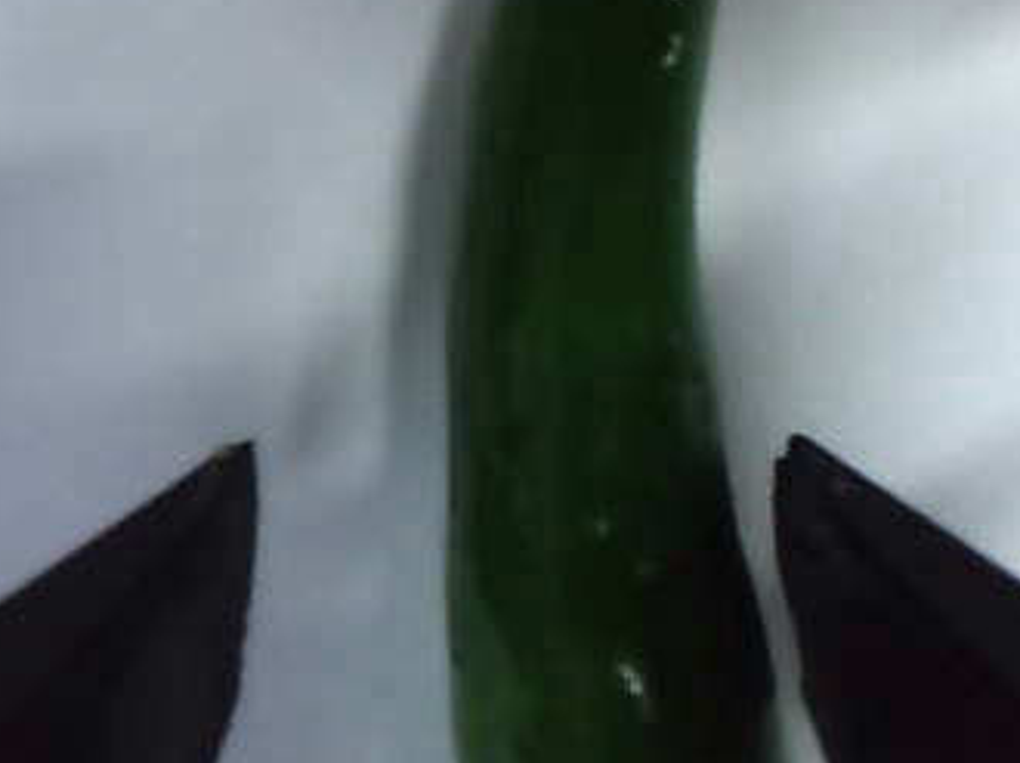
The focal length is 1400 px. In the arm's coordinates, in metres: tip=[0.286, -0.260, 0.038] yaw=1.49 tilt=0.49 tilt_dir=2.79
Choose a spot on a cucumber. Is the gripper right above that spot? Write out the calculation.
Cucumber: pixel (588, 359)
Where the gripper would land: (517, 489)
Gap right in the picture: about 0.005 m
Gap up in the picture: about 0.012 m
Picture right, in the arm's axes = (cos(yaw), sin(yaw)) = (cos(1.49), sin(1.49)) = (0.081, 0.997)
Picture up, in the arm's axes = (-sin(yaw), cos(yaw)) = (-0.997, 0.081)
Move = gap right * picture right + gap up * picture up = 0.005 * (0.081, 0.997) + 0.012 * (-0.997, 0.081) = (-0.012, 0.006) m
New position = tip + move = (0.286, -0.260) + (-0.012, 0.006) = (0.274, -0.254) m
Distance to move = sqrt((-0.012)^2 + 0.006^2) = 0.013 m
Lined up (within 0.02 m)? 0.013 < 0.02, so yes
